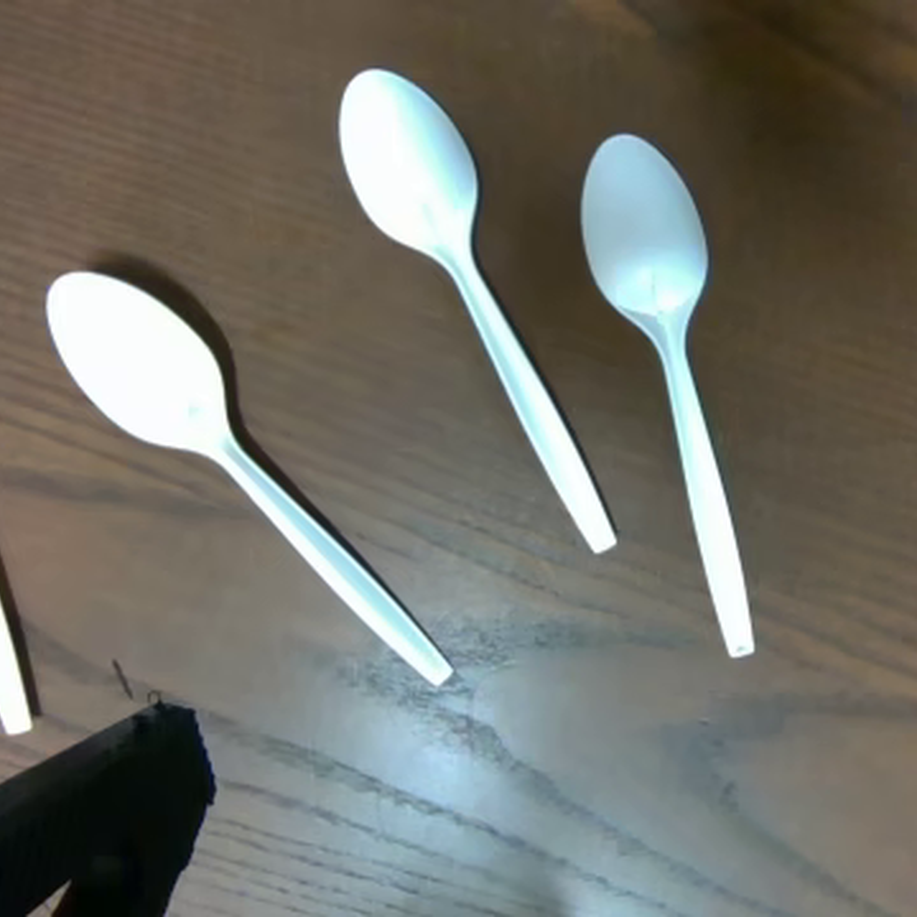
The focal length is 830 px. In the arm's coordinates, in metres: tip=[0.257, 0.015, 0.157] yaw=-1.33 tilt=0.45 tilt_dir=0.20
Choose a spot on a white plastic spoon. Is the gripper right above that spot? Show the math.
White plastic spoon: pixel (143, 365)
Spot straight below the gripper: (566, 562)
Offset right in the picture ≈ -0.132 m
Offset up in the picture ≈ 0.061 m
Picture right, in the arm's axes = (cos(yaw), sin(yaw)) = (cos(-1.33), sin(-1.33)) = (0.238, -0.971)
Picture up, in the arm's axes = (-sin(yaw), cos(yaw)) = (0.971, 0.238)
Move = offset right × picture right + offset up × picture up = -0.132 × (0.238, -0.971) + 0.061 × (0.971, 0.238) = (0.028, 0.143) m
New position = tip + move = (0.257, 0.015) + (0.028, 0.143) = (0.285, 0.158) m
Length of the move = √(0.028² + 0.143²) = 0.146 m
Lined up (within 0.02 m)? 0.146 ≥ 0.02, so no
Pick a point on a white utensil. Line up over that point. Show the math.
White utensil: pixel (408, 161)
Spot straight below the gripper: (566, 562)
Offset right in the picture ≈ -0.050 m
Offset up in the picture ≈ 0.125 m
Picture right, in the arm's axes = (cos(yaw), sin(yaw)) = (cos(-1.33), sin(-1.33)) = (0.238, -0.971)
Picture up, in the arm's axes = (-sin(yaw), cos(yaw)) = (0.971, 0.238)
Move = offset right × picture right + offset up × picture up = -0.050 × (0.238, -0.971) + 0.125 × (0.971, 0.238) = (0.109, 0.078) m
New position = tip + move = (0.257, 0.015) + (0.109, 0.078) = (0.366, 0.093) m
Length of the move = √(0.109² + 0.078²) = 0.134 m
Lined up before the move (within 0.02 m)? 0.134 ≥ 0.02, so no
